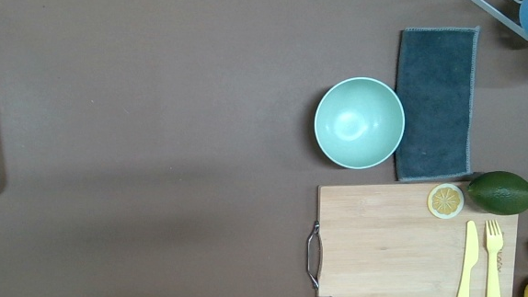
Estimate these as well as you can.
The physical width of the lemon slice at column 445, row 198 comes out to 5.7 centimetres.
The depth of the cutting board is 58.8 centimetres.
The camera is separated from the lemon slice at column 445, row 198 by 57.4 centimetres.
